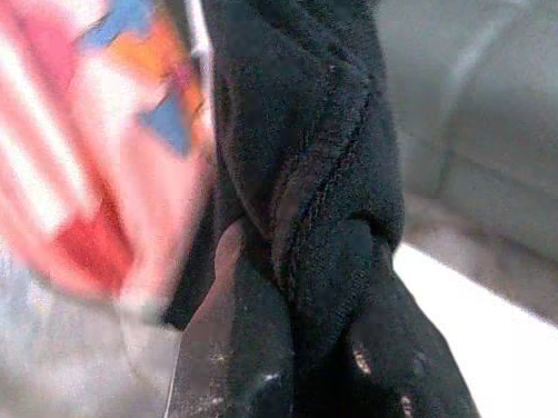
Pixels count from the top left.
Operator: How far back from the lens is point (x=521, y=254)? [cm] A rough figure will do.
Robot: Point (x=521, y=254) sits about 94 centimetres away.
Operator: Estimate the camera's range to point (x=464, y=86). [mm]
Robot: About 715 millimetres from the camera.
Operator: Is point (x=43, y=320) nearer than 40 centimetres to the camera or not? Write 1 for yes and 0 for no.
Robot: 0
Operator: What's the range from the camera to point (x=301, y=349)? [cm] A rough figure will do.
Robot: Point (x=301, y=349) sits about 6 centimetres away.
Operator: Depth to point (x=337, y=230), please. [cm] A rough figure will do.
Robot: About 7 centimetres.
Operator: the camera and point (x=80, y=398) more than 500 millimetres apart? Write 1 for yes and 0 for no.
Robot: 1
